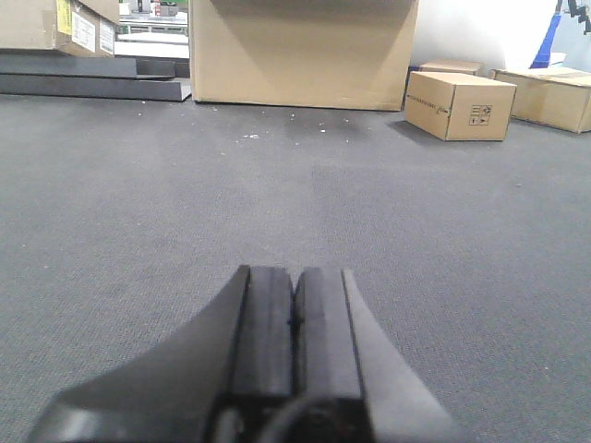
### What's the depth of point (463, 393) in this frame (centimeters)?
26.9 cm

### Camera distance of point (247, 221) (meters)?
0.459 m

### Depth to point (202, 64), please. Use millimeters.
884 mm

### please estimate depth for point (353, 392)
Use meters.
0.073 m

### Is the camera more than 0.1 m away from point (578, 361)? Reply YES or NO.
YES

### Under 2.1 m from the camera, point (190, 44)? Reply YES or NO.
YES

